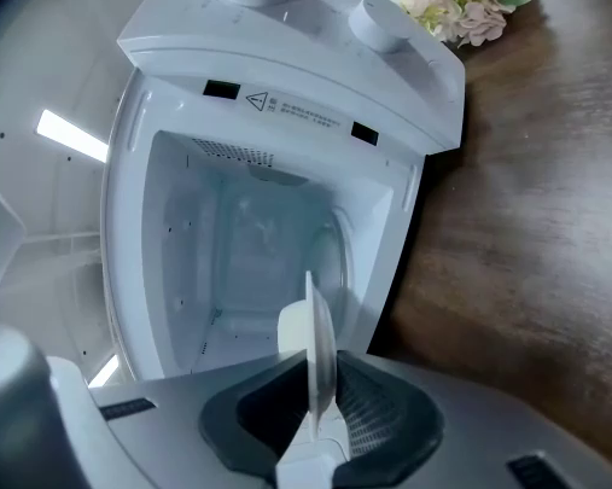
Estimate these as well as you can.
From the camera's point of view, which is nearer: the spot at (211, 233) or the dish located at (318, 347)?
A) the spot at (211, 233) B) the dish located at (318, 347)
B
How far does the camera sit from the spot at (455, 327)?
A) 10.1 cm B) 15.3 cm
A
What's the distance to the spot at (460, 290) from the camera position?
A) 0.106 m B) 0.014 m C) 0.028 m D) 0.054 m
A
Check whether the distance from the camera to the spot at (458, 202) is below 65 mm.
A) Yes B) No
B
